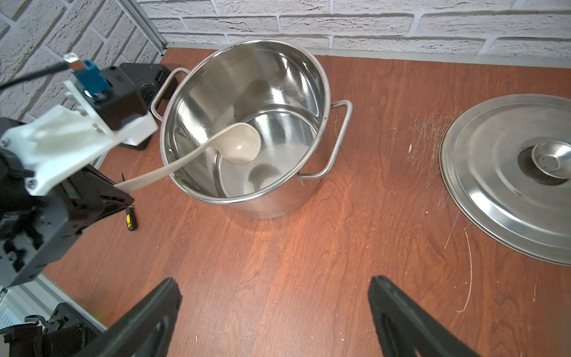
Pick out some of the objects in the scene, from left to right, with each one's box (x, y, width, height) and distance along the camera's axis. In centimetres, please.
black yellow screwdriver: [121, 172, 17, 59], 46.1 cm
stainless steel pot: [151, 40, 201, 178], 40.7 cm

